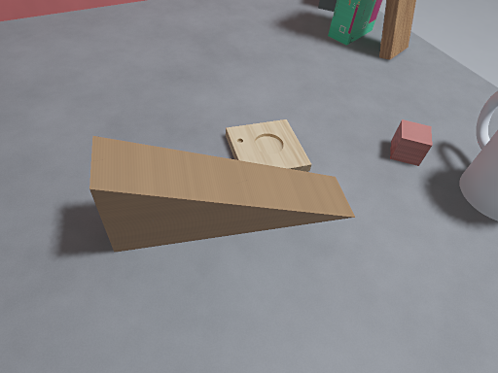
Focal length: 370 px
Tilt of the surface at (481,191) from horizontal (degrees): 90°
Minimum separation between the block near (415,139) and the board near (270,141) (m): 0.084 metres
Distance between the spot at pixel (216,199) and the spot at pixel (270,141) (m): 0.119 metres
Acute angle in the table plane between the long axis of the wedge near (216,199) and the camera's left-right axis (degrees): 13°
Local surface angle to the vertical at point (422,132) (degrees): 90°
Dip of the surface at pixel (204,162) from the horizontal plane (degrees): 21°
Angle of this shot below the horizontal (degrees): 50°
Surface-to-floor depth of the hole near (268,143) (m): 0.004 metres
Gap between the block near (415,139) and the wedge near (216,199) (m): 0.064 metres
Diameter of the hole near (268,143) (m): 0.028 metres
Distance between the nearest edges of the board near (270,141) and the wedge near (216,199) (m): 0.005 metres
